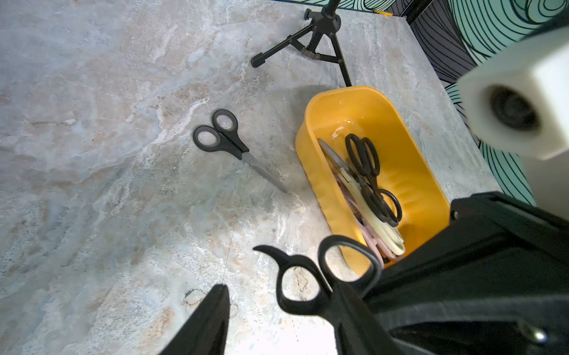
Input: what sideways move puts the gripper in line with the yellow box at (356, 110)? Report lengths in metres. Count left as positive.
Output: -0.121
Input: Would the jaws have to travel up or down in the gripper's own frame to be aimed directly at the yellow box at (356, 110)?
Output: up
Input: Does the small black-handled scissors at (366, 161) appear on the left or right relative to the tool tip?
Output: right
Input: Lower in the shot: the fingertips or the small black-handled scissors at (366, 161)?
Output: the fingertips
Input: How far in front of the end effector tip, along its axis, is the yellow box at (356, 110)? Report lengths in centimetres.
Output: 26.7
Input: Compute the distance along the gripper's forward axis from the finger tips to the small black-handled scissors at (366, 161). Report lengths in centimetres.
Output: 21.7
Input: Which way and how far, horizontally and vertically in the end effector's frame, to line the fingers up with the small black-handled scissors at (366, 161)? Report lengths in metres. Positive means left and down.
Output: [-0.129, 0.023]
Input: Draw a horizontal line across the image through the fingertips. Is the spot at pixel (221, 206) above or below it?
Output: above
